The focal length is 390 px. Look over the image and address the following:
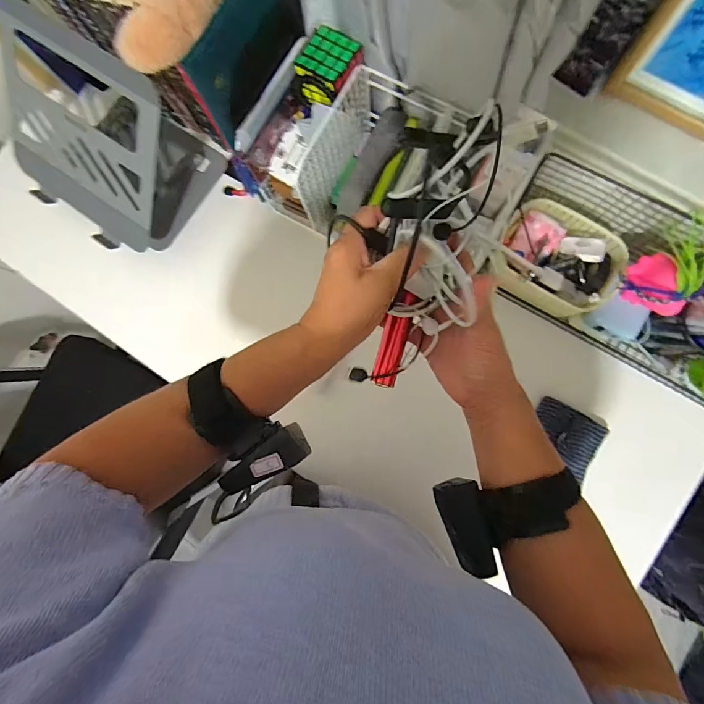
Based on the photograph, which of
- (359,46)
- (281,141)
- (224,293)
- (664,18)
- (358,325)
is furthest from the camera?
(224,293)

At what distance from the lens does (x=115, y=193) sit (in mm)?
551

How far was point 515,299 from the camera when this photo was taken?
0.552 meters

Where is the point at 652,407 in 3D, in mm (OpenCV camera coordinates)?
(428, 80, 557)

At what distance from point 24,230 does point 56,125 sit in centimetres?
17.9

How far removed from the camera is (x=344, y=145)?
52.4cm

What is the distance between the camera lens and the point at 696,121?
0.383m

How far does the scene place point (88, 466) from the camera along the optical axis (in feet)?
0.872

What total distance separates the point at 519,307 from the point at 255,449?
1.393 ft

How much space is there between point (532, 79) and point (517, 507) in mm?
360

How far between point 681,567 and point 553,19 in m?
1.220

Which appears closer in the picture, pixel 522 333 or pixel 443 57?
pixel 443 57

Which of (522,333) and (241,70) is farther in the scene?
(522,333)

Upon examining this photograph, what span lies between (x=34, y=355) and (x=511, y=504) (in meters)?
1.283

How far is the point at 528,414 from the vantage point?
0.310 meters

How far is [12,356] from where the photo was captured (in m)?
1.031

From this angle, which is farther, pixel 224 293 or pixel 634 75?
pixel 224 293

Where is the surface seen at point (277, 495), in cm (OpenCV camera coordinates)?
(-8.4, 16.2, 44.1)

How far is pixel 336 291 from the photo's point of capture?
0.894ft

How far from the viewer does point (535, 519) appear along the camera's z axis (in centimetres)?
28.8

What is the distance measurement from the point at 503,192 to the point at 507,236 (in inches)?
3.38

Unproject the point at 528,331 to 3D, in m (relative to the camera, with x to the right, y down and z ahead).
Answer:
(0.254, -0.029, 0.560)

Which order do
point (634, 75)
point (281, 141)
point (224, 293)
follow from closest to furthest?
point (634, 75) → point (281, 141) → point (224, 293)
